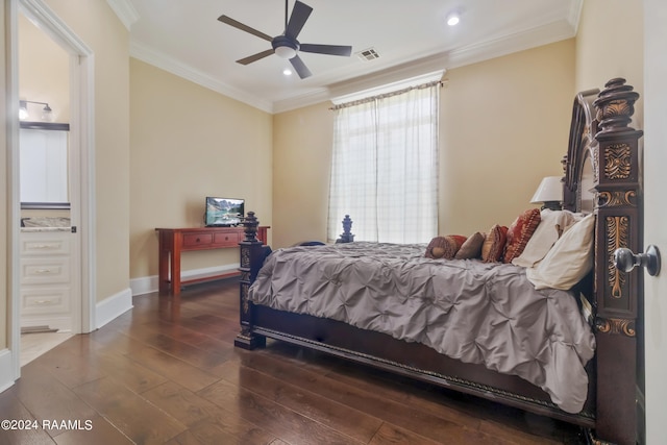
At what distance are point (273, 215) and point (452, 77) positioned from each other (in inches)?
150

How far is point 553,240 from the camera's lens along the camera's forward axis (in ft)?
5.67

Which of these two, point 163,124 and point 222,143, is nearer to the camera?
point 163,124

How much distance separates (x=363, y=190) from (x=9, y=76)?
3895 mm

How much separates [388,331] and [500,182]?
291 cm

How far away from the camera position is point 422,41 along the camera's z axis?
3799mm

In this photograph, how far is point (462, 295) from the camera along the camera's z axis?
61.1 inches

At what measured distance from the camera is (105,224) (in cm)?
290

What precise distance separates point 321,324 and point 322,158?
12.3 feet

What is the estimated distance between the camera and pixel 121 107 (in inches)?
126

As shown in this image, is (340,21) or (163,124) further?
(163,124)

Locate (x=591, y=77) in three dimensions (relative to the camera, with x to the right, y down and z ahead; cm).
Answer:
(224, -126, 261)

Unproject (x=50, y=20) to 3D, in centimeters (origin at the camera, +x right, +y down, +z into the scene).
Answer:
(-210, -150, 222)

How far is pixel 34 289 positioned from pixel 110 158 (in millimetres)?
1337

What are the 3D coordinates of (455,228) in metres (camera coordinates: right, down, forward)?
(1.64, 0.08, 4.02)

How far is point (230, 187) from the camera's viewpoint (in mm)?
5141

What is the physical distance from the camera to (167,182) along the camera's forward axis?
4.28 m

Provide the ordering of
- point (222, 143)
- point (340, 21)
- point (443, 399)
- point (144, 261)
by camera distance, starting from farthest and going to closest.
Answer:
point (222, 143), point (144, 261), point (340, 21), point (443, 399)

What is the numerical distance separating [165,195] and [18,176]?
2378 mm

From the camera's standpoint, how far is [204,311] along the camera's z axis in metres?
3.25

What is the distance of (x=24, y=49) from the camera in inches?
127

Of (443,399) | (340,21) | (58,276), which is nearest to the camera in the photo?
(443,399)
